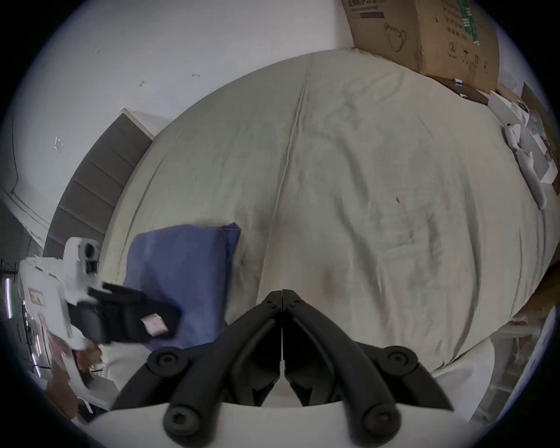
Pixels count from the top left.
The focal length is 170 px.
Prompt: Looking at this photo, what's the depth of point x=365, y=137? Measure in mm.
Response: Around 189 mm.

Prompt: Can you see whether point x=320, y=86 or point x=322, y=201 is farther from the camera?
Response: The more distant is point x=320, y=86.

Prompt: Depth-wise, how much farther is point x=187, y=107 than point x=297, y=116? Measure in mm.
Response: Depth difference is 552 mm.

Prompt: farther from camera: point x=184, y=128 than point x=317, y=227? (Y/N)
Response: Y

